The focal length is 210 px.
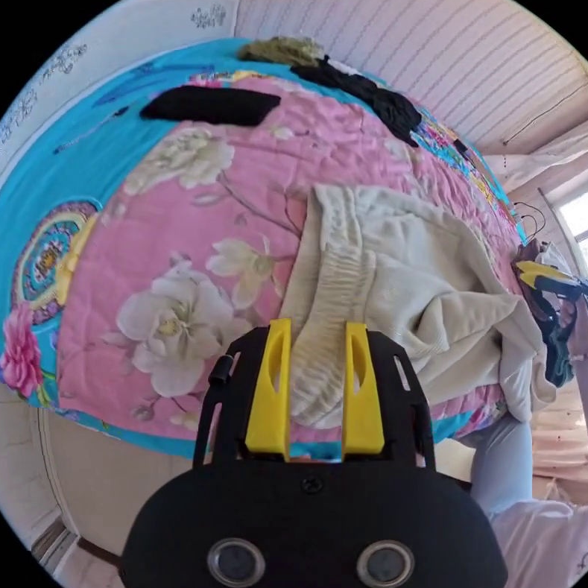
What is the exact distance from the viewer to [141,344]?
0.170 metres

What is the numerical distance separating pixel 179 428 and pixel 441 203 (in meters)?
0.706

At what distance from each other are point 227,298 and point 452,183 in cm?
75.9

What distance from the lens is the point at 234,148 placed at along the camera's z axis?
299 millimetres

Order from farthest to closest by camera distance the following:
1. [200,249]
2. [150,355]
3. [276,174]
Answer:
[276,174] → [200,249] → [150,355]

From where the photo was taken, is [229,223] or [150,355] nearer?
[150,355]

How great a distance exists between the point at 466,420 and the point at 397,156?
0.663 m

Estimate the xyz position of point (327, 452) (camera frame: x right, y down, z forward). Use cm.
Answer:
(3.9, 20.9, 22.4)

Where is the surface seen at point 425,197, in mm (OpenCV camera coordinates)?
(320, -252, 432)

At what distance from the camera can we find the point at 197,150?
0.920 ft

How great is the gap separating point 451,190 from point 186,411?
823mm

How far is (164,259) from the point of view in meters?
0.199

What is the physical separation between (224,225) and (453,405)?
447 millimetres

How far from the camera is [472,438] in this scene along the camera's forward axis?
435 mm

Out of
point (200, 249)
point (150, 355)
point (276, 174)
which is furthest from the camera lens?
point (276, 174)

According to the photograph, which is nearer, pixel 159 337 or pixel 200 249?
pixel 159 337

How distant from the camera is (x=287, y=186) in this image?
287mm

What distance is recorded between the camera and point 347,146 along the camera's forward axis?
389 millimetres

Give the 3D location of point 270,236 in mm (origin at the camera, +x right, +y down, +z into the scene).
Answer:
(-28, -67, 242)

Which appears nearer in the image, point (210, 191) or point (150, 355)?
point (150, 355)

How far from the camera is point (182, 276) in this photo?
199 millimetres

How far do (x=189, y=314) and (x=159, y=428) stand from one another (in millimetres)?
124

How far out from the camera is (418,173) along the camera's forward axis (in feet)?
1.553
